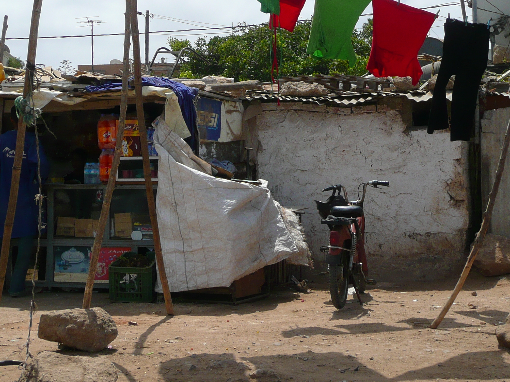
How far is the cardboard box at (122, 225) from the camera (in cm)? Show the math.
Edge pixels: (124, 212), (124, 238)
Actual size ≈ 29.3 cm
Apparent size = 238 − 212 = 26 px
Focal length ≈ 640 px
Depth = focal length × actual size / apparent size = 640 × 29.3 / 26 = 721.2 cm
